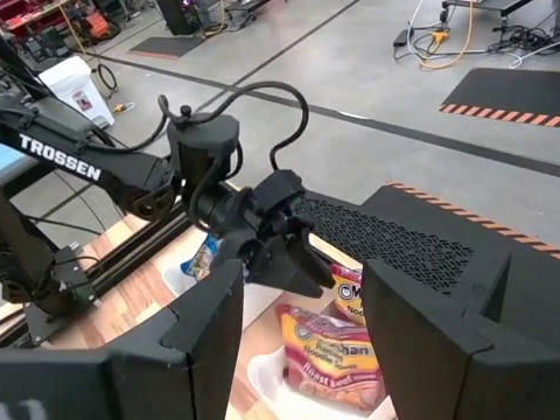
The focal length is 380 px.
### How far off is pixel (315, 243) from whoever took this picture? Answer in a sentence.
Pixel (315, 243) lies at roughly 0.63 m from the camera.

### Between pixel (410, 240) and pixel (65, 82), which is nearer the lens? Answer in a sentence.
In this photo, of pixel (65, 82) and pixel (410, 240), the one closer to the camera is pixel (410, 240).

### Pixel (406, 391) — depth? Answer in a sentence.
The camera sees pixel (406, 391) at a depth of 0.08 m.

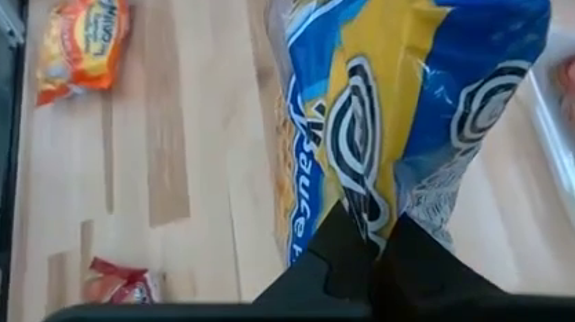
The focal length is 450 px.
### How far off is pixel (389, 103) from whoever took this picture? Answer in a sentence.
Pixel (389, 103) lies at roughly 0.07 m from the camera.

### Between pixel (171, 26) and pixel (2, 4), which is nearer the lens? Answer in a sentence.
In this photo, of pixel (2, 4) and pixel (171, 26), the one closer to the camera is pixel (171, 26).

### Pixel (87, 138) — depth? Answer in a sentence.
The camera sees pixel (87, 138) at a depth of 0.50 m.

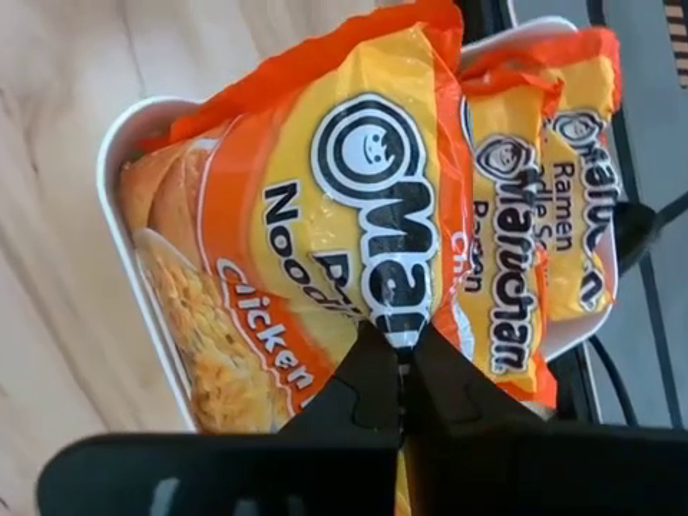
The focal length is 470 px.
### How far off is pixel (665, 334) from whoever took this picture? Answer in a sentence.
Pixel (665, 334) lies at roughly 1.53 m from the camera.

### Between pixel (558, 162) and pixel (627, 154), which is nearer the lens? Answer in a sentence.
In this photo, of pixel (627, 154) and pixel (558, 162), the one closer to the camera is pixel (558, 162).

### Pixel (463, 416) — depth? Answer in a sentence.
The camera sees pixel (463, 416) at a depth of 0.06 m.

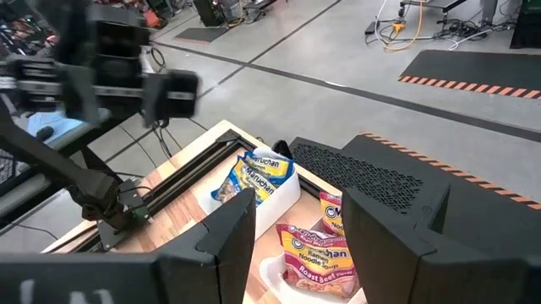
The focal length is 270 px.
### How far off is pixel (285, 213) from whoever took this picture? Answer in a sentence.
Pixel (285, 213) lies at roughly 0.58 m from the camera.

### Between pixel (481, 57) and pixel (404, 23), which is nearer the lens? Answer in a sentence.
In this photo, of pixel (404, 23) and pixel (481, 57), the one closer to the camera is pixel (481, 57).

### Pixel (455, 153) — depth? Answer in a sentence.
The camera sees pixel (455, 153) at a depth of 1.52 m.

